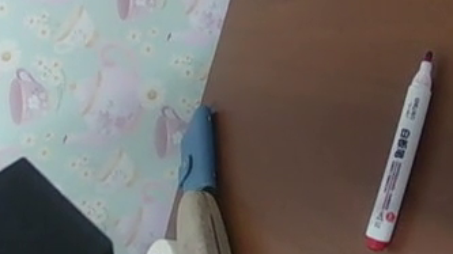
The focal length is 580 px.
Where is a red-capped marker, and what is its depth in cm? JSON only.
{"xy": [406, 140], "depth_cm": 35.0}
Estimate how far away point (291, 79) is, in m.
0.521
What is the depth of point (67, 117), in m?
0.696
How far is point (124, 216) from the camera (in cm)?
74.9
